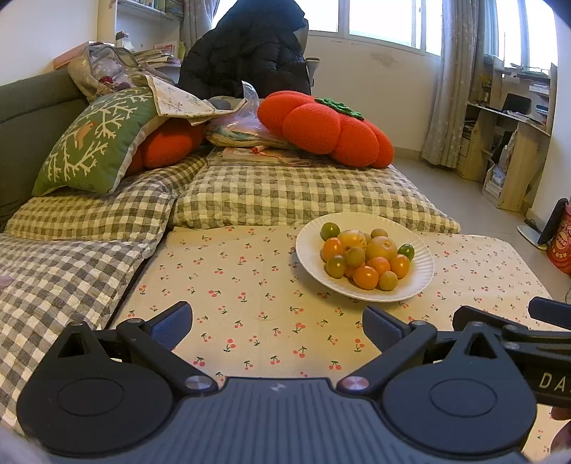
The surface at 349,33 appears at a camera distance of 67.6 inches.
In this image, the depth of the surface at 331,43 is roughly 70.2 inches.
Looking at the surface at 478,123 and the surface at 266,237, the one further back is the surface at 478,123.
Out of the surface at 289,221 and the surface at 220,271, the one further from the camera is the surface at 289,221.
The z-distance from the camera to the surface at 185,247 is 17.4 inches.
